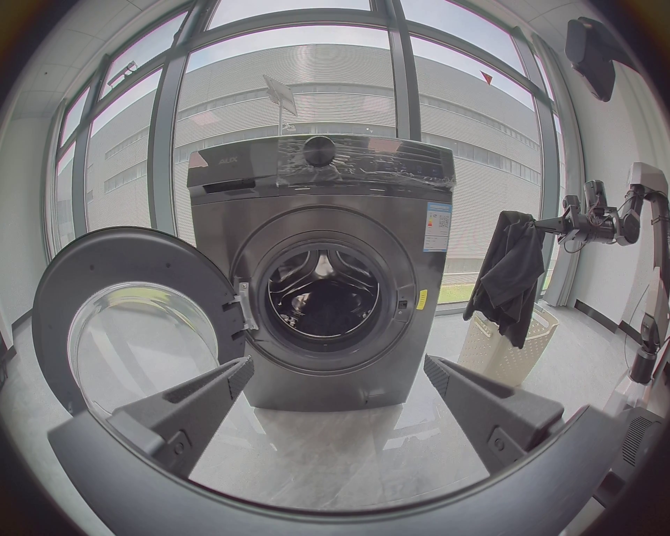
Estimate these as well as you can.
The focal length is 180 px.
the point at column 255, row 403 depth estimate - 54 centimetres
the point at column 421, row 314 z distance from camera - 44 centimetres
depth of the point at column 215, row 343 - 33 centimetres
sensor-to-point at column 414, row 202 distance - 35 centimetres
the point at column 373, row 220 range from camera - 36 centimetres
